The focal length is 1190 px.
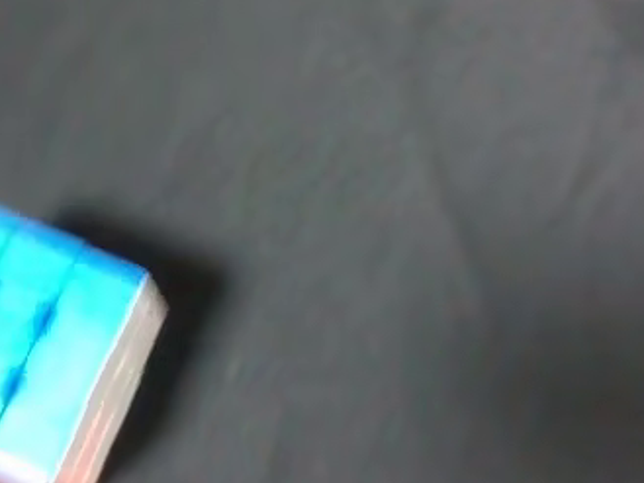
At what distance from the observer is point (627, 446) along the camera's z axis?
0.359 meters

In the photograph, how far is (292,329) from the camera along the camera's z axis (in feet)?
1.203

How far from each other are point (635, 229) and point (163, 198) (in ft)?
0.488

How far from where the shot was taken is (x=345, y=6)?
394mm

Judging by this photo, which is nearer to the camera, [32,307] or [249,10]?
[32,307]

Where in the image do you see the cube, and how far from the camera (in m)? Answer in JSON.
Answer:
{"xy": [6, 349], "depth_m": 0.309}

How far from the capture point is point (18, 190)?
37.7cm

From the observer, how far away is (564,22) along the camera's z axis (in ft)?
1.288

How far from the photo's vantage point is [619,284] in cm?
37.1

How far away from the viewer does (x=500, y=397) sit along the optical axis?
362 mm

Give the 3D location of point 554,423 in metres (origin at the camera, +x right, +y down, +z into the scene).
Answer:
(0.069, 0.054, 0.360)

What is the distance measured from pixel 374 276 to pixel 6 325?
11.6 cm

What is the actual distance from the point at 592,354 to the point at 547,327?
0.015m

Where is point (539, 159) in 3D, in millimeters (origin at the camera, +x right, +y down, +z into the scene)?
(69, -26, 381)

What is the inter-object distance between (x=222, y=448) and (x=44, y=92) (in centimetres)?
12.9

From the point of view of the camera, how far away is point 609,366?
14.35 inches

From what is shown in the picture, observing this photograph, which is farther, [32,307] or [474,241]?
[474,241]
